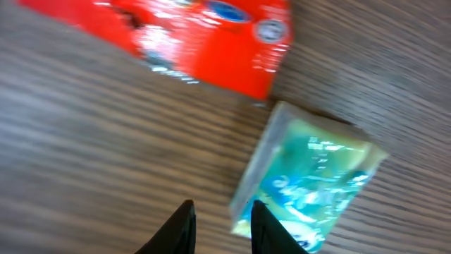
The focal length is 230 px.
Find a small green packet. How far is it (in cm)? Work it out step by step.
Location: (309, 184)
Endpoints: (250, 160), (348, 205)
Apparent span = sqrt((348 - 250)^2 + (205 - 160)^2) = 108 px
Physical span ≈ 5.3 cm
Depth = focal length * physical span / apparent span = 230 * 5.3 / 108 = 11.3 cm
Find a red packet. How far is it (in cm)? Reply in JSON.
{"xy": [197, 42], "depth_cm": 8.2}
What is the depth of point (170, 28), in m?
0.081
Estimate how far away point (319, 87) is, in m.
0.117
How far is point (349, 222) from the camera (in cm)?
15.4
